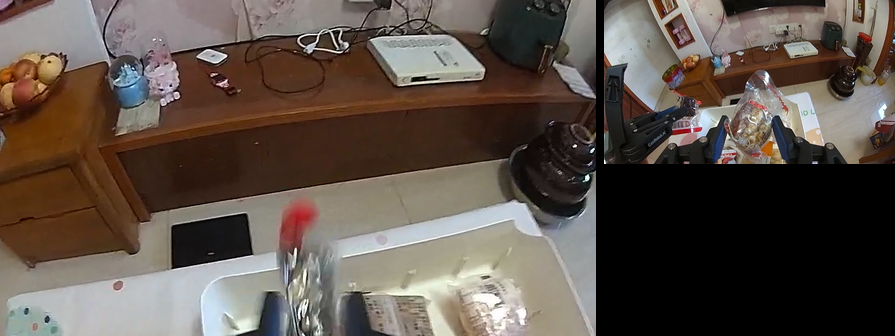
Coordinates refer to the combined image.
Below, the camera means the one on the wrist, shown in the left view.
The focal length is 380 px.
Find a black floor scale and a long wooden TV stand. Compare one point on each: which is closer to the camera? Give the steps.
Black floor scale: pixel (211, 239), depth ≈ 113.5 cm
Long wooden TV stand: pixel (340, 118), depth ≈ 100.2 cm
Comparison: 100.2 < 113.5
Answer: long wooden TV stand
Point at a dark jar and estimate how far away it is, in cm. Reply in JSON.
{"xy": [556, 174], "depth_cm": 104.5}
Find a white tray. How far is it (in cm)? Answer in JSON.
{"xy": [547, 287], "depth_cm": 29.6}
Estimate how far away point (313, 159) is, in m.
1.130
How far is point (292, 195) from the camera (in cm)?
123.4
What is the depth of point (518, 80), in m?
1.087
